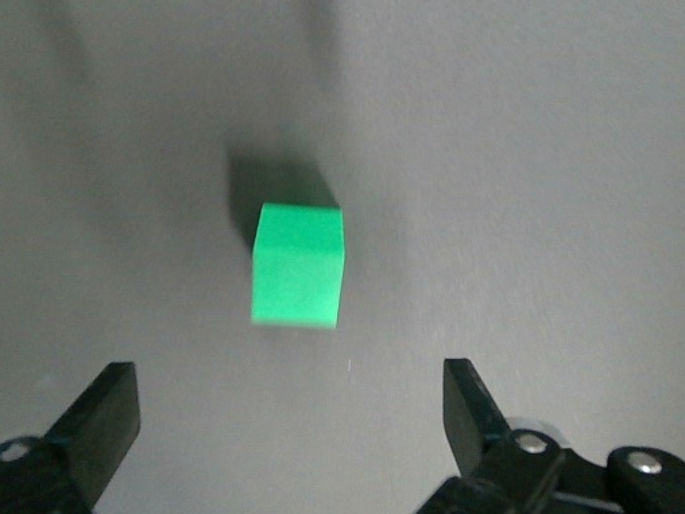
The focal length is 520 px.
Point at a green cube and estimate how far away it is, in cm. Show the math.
Location: (298, 252)
Endpoints: (293, 326), (301, 206)
Size in pixels = sqrt((301 - 293)**2 + (326 - 206)**2) = 120 px
Actual size ~ 4.9 cm
Distance = focal length * actual size / size in pixels = 520 * 4.9 / 120 = 21.2 cm
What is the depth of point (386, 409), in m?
0.28
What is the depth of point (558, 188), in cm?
21.9
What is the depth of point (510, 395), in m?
0.28
